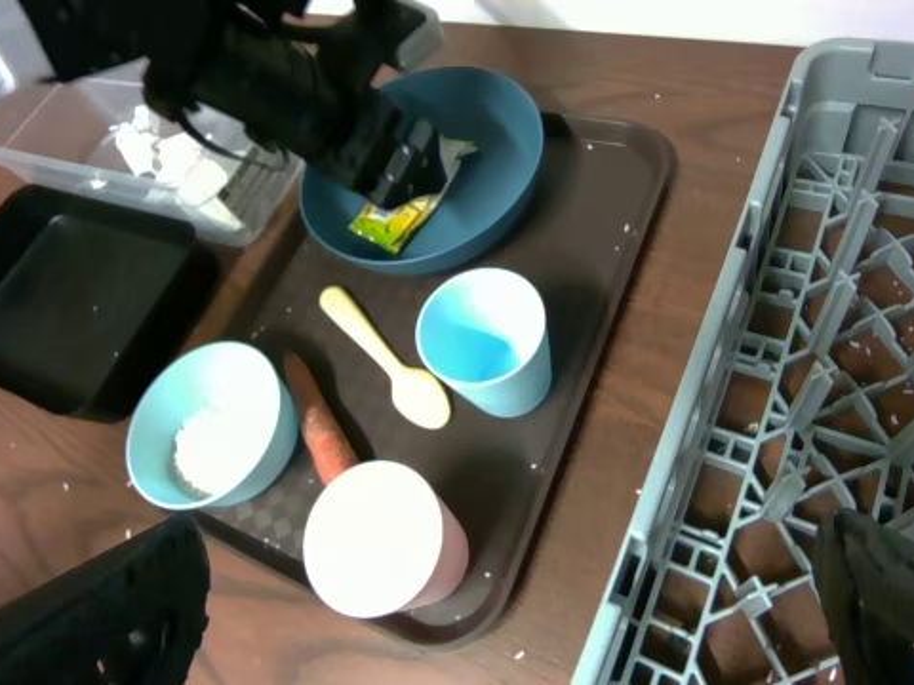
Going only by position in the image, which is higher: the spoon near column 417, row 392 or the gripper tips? the spoon near column 417, row 392
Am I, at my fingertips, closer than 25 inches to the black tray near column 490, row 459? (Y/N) Y
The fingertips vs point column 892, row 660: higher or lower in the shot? higher
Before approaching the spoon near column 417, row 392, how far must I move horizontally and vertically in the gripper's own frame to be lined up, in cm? 5.9 centimeters to the left, 14.3 centimeters down
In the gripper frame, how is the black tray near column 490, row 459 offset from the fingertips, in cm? 0.7 centimeters to the left, 16.9 centimeters down, 26.5 centimeters forward
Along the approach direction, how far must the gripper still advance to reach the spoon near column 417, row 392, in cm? 30.8 centimeters
